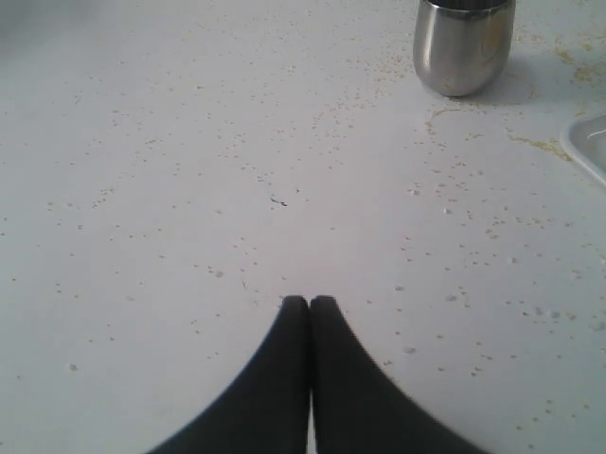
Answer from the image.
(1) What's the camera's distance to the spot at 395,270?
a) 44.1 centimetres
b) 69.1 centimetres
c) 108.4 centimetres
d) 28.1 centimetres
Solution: d
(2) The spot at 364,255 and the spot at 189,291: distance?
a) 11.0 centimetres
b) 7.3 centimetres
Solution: a
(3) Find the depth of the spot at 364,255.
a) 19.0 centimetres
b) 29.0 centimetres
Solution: b
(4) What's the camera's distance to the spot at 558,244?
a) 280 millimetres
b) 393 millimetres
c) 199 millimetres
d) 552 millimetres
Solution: a
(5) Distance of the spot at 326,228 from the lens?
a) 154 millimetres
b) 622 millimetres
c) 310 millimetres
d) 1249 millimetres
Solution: c
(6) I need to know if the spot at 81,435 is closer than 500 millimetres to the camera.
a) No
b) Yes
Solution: b
